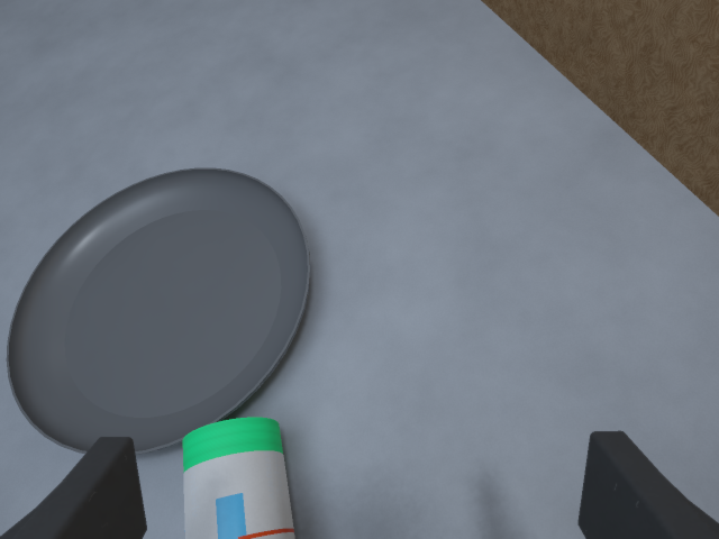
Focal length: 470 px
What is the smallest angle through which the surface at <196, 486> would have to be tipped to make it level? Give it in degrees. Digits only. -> 26
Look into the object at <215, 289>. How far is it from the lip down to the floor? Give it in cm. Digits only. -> 1.8
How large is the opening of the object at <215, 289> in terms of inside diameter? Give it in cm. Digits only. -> 18.6
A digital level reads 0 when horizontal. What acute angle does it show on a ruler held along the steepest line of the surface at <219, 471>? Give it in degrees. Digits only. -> 5
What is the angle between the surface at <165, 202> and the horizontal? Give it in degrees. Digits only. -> 27
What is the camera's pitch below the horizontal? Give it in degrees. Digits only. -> 58
